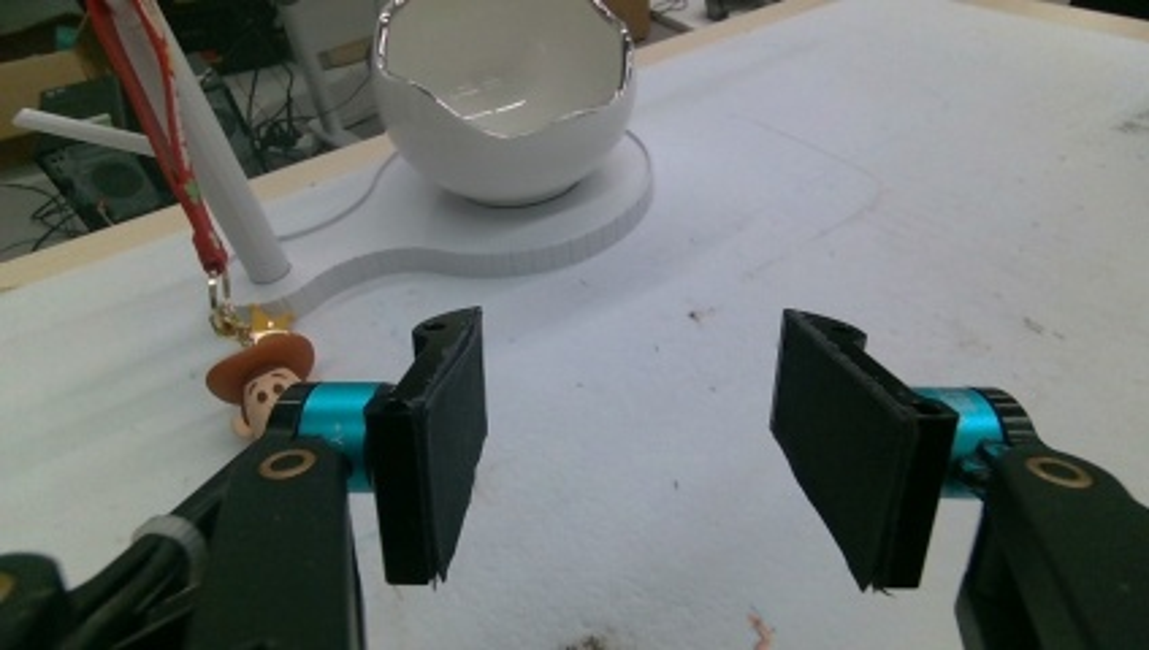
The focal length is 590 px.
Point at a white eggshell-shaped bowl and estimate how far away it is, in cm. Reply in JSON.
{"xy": [499, 93], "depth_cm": 35.1}
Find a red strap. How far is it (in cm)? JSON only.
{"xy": [169, 150], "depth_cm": 21.9}
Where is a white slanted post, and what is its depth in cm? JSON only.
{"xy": [218, 163], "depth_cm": 24.7}
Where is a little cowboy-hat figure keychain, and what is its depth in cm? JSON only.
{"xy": [261, 375], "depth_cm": 23.0}
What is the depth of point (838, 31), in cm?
52.0
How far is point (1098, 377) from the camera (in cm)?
23.3
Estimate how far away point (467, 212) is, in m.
0.323
